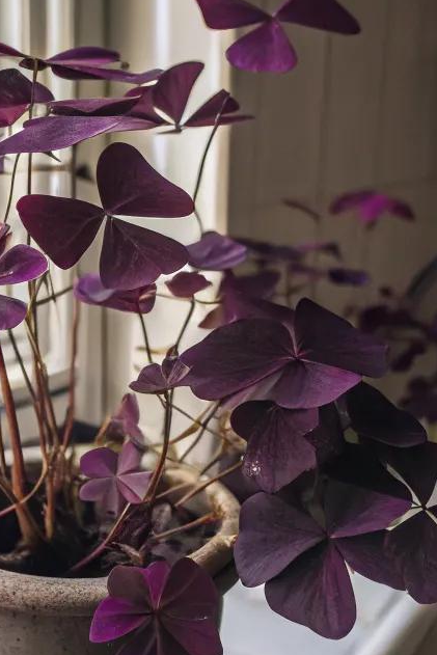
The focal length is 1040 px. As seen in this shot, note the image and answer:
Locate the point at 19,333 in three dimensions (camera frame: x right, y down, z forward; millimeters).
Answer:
(-202, 7, 1039)

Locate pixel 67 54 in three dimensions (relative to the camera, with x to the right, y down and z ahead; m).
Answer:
(-0.09, -0.15, 0.59)

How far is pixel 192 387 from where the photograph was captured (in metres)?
0.50

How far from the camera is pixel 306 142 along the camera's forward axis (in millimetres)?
1153

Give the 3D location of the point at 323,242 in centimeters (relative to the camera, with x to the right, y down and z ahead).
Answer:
(12, -9, 119)

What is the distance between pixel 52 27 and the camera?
0.98 meters

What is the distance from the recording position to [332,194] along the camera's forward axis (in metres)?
1.24

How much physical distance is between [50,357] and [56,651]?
522 mm

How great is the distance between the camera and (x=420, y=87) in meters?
1.53

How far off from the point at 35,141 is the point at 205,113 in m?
0.15

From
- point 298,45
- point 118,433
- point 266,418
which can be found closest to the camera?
point 266,418

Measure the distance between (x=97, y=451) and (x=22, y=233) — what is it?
419 millimetres

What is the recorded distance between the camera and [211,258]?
0.67 meters

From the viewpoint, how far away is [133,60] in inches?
40.2

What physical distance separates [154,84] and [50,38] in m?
0.42

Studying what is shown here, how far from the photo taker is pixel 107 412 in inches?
42.4

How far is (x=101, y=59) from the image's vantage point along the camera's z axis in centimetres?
60

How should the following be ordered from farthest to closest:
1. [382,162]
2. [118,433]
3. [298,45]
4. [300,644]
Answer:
[382,162] → [298,45] → [300,644] → [118,433]

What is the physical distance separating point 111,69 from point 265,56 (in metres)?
0.08

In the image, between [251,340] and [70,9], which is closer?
[251,340]

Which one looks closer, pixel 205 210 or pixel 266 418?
pixel 266 418

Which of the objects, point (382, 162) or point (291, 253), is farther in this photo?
point (382, 162)

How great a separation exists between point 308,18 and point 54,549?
340 millimetres
